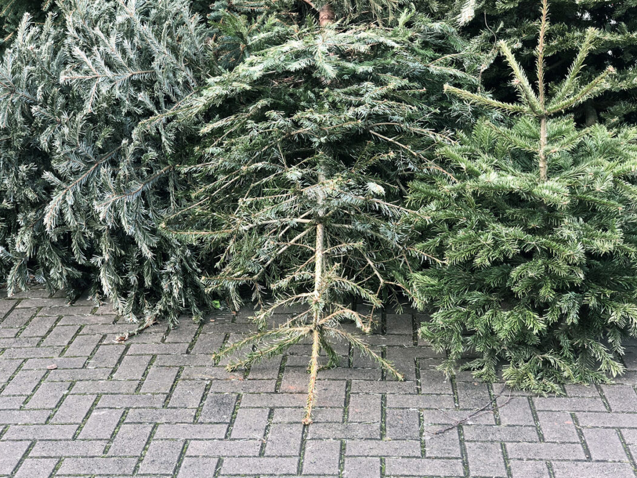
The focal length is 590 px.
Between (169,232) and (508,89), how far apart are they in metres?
2.70

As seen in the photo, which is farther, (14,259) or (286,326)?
(14,259)

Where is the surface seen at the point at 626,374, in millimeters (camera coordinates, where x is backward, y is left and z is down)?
(-3216, -1673, 736)

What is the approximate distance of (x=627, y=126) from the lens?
3935 millimetres

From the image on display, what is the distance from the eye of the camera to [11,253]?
410 centimetres

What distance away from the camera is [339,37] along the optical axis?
3.51 meters

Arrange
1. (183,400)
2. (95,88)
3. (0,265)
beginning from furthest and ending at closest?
(0,265)
(95,88)
(183,400)

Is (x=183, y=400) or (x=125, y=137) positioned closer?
(x=183, y=400)

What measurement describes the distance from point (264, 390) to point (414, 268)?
3.62 ft

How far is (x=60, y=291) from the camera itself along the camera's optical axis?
4340 mm

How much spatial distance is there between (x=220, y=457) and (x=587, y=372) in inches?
76.9

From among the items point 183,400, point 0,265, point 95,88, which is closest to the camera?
point 183,400

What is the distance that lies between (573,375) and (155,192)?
109 inches

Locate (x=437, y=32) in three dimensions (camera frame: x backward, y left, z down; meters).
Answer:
(-3.97, -0.80, -1.39)

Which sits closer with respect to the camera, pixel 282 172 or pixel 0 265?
pixel 282 172

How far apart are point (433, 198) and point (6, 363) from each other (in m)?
2.68

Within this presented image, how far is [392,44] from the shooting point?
134 inches

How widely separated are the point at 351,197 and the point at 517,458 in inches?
59.9

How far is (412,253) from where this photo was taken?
11.0ft

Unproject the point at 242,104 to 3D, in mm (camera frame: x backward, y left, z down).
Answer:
(-3864, 500, -880)

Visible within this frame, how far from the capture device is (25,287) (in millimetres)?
4140

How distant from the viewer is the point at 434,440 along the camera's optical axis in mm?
2748

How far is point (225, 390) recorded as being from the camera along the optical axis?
3.15 m
